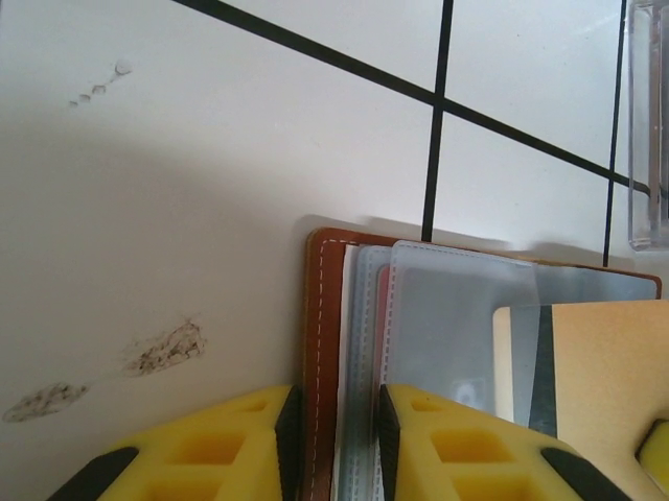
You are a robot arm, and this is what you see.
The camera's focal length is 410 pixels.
The distance between the lens and the surface at 590,221 is 16.1 centimetres.
The distance from the camera to the surface at 37,99 is 6.9 centimetres.
Of the surface at 566,110 and the surface at 405,391, nearest the camera position is the surface at 405,391.
From where the picture was taken, the surface at 606,378 is about 11.3 centimetres away.
The surface at 379,477 appears at a camera distance of 9.2 centimetres.
The surface at 301,424 sits 8.7 centimetres from the camera.
